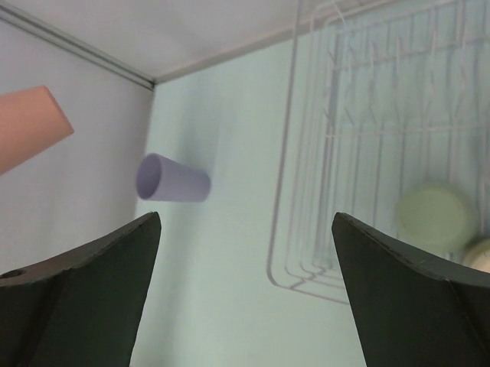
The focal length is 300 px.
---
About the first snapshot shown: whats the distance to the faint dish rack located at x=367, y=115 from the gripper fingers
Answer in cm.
35.4 cm

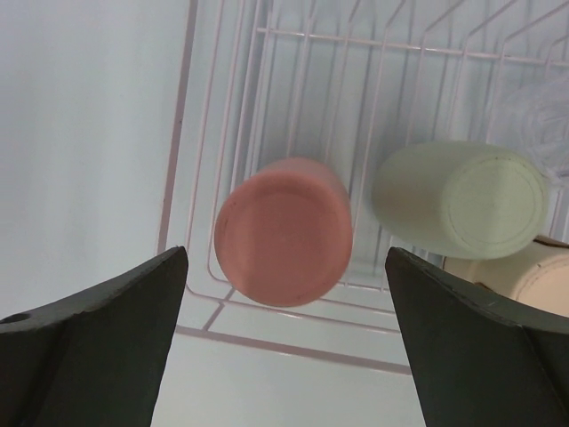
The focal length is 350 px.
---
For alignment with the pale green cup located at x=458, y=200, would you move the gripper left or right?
Right

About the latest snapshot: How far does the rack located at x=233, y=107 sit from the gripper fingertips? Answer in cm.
19.3 cm

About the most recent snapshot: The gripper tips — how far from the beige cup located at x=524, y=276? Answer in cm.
13.5 cm

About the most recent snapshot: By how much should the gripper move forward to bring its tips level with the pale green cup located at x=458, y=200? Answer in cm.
2.7 cm

